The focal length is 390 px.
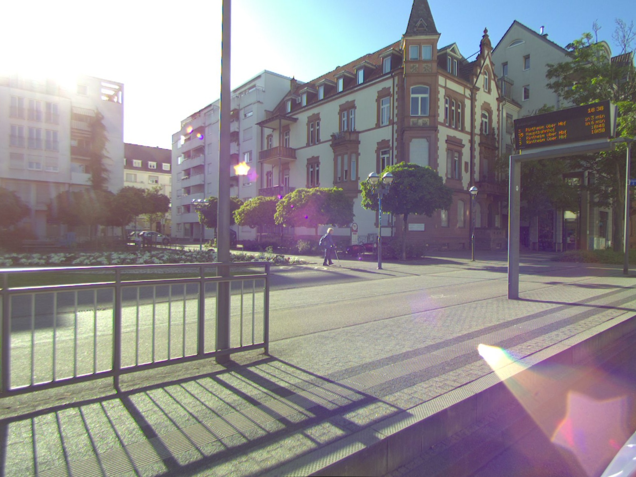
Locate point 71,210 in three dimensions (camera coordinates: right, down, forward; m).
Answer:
(-23.51, -2.56, 38.63)

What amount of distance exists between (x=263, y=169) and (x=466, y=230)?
2560 cm

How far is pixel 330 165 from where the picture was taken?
119 ft

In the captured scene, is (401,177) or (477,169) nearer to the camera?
(401,177)

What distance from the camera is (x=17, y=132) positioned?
45169 millimetres

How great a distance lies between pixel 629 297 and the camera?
7090 millimetres

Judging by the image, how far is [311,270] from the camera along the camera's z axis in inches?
567

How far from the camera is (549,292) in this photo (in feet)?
27.3

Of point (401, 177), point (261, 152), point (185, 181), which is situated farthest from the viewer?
point (185, 181)

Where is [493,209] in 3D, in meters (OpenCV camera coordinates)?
(15.89, -2.55, 35.15)

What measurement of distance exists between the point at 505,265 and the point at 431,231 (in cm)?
1235

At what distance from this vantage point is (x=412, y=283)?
1100 cm

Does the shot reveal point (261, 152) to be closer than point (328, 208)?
No

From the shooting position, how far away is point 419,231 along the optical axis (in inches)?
1172

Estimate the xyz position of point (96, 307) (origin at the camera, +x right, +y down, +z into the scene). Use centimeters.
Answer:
(-448, 134, 821)

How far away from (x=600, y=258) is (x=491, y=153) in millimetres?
16692

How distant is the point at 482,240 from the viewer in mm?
31988

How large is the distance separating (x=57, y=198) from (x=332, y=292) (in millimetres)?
39114

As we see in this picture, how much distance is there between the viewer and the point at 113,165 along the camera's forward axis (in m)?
47.4

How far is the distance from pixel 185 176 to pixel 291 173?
28448mm

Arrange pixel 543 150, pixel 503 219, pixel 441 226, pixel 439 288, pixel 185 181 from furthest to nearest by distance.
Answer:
pixel 185 181 > pixel 503 219 > pixel 441 226 > pixel 439 288 > pixel 543 150

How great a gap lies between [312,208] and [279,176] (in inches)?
589
